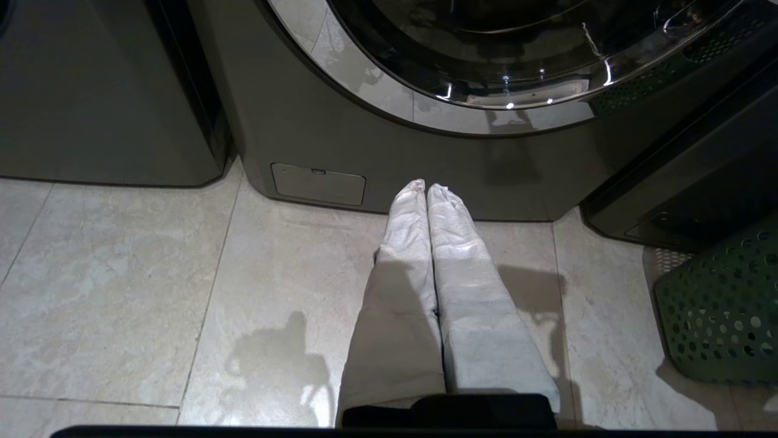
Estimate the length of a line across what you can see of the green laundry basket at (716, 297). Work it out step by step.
True span ≈ 23.7 cm
Edge pixels: (716, 246), (716, 382)
Span in pixels = 382 − 246 = 136 px
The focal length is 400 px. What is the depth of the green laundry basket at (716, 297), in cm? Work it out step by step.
Depth = focal length × true span ÷ span in pixels = 400 × 23.7 ÷ 136 = 69.7 cm
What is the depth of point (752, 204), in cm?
67.5
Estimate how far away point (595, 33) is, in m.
0.435
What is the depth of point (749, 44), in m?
0.439
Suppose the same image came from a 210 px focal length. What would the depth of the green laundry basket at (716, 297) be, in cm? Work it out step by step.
Depth = focal length × true span ÷ span in pixels = 210 × 23.7 ÷ 136 = 36.6 cm
